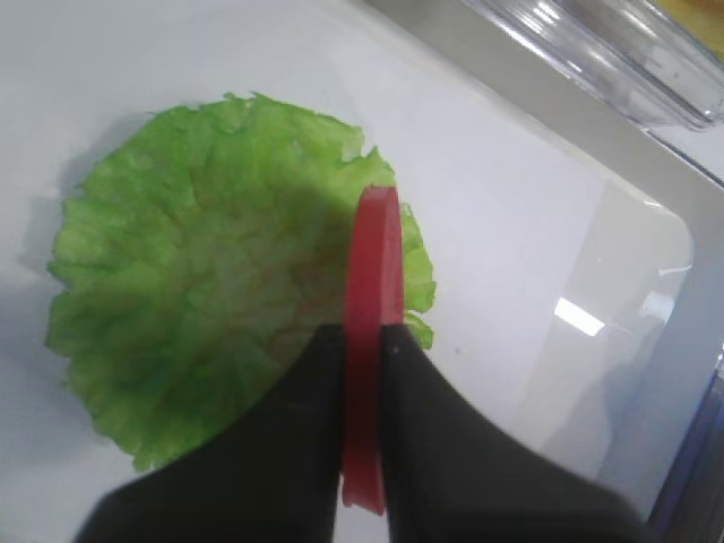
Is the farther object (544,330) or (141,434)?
(544,330)

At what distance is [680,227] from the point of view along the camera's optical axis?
250 millimetres

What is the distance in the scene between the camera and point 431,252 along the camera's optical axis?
0.709 ft

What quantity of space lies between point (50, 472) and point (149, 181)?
0.333 ft

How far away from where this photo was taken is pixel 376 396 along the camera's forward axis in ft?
0.363

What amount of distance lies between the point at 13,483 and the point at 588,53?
23.5 centimetres

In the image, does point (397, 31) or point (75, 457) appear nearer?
point (75, 457)

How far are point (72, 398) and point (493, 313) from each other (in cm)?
15.6

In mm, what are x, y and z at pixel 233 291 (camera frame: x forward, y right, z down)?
(173, -41, 12)

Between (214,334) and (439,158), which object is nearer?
(214,334)

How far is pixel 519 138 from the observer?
0.738 ft

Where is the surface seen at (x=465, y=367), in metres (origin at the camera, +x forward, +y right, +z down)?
(0.223, 0.040, 0.045)

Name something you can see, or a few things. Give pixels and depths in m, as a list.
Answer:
- ruffled green lettuce [192, 306]: 0.170 m
- round red slice [373, 255]: 0.119 m

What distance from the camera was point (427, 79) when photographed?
8.36 inches

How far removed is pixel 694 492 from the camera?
0.696ft

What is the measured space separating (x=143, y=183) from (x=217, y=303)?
4.2 centimetres

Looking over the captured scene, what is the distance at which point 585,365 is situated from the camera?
23.9cm

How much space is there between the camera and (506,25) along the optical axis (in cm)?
19.2
